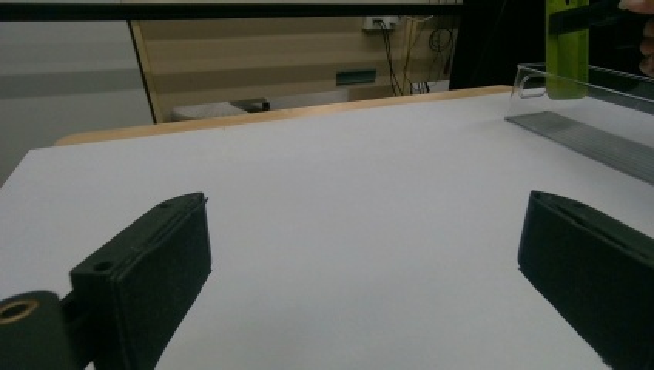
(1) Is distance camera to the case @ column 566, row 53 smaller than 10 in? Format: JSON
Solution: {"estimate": false}
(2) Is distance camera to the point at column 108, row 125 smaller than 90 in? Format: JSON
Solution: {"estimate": true}
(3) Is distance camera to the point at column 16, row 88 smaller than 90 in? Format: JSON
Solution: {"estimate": true}
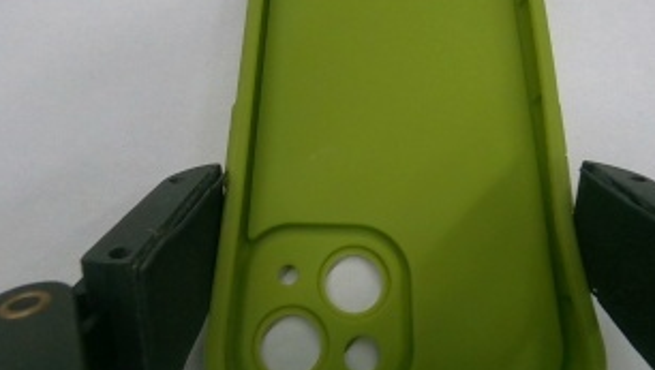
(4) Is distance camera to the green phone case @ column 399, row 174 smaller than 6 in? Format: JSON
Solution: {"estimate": true}
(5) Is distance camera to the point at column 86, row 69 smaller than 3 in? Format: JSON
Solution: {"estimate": false}
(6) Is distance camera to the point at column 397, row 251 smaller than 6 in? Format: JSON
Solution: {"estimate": true}
